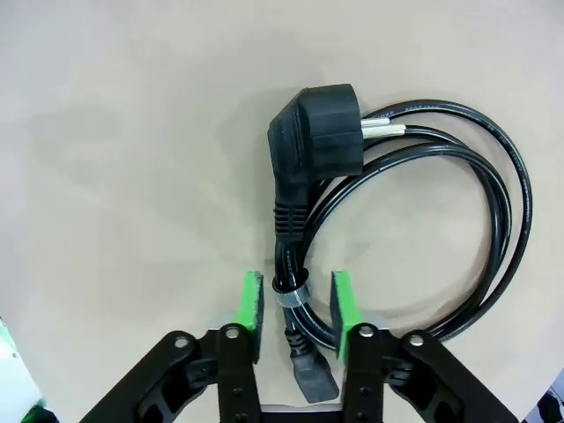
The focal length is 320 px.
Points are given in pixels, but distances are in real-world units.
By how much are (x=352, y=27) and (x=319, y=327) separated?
6.10 inches

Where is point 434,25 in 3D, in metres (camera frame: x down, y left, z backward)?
(-0.096, -0.075, -0.125)

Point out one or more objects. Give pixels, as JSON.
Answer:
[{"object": "coiled power cable", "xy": [289, 246]}]

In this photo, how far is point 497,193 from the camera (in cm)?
15.3

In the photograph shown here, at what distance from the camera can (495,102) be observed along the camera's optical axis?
0.455 feet

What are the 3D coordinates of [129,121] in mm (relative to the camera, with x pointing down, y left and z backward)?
(-49, 77, -141)

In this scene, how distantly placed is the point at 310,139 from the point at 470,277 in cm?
14.5

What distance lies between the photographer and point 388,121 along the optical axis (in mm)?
137

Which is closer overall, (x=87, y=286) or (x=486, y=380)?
(x=87, y=286)

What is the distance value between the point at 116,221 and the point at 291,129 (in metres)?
0.112

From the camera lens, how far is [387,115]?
137 mm

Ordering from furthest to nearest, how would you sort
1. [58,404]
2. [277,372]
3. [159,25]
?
1. [58,404]
2. [277,372]
3. [159,25]

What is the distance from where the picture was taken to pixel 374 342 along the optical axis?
0.098m

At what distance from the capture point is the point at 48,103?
13.5 cm

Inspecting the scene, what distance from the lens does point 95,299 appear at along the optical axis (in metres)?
0.181

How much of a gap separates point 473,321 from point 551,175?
0.360 ft

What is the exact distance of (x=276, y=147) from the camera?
116 mm

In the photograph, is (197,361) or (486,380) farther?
(486,380)
